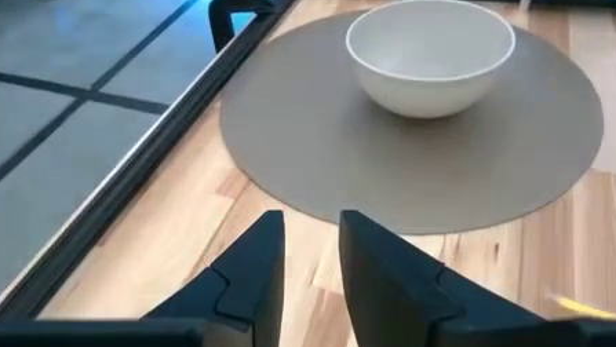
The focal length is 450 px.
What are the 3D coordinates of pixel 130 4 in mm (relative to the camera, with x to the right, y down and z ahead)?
(-1153, -1095, 2763)

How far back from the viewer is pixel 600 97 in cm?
44.9

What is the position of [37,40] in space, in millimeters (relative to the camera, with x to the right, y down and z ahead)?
(-1632, -803, 2532)

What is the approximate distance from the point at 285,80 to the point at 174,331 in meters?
0.49

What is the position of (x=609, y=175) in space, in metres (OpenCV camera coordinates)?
(0.245, 0.001, 0.381)

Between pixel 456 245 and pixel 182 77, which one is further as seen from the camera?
pixel 182 77

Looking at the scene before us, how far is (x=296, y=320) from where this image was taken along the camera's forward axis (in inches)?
12.40

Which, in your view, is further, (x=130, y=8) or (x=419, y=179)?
(x=130, y=8)

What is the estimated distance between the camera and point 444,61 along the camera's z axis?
48.2 cm

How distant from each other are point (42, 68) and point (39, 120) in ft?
1.70

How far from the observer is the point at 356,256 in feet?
0.30

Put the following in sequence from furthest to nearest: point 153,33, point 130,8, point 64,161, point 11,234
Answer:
1. point 130,8
2. point 153,33
3. point 64,161
4. point 11,234

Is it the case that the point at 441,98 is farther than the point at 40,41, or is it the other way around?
the point at 40,41

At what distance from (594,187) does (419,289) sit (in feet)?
1.22

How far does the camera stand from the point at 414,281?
2.81 inches

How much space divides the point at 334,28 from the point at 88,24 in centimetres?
257.5

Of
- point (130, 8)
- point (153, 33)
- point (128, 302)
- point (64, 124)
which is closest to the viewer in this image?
point (128, 302)

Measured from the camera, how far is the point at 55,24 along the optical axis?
2663mm

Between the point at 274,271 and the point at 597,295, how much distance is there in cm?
31.2

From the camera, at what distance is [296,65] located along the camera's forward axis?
0.53m

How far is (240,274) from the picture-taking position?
0.07 metres

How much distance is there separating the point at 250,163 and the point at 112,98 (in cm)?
186.4

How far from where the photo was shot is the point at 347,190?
0.39 m
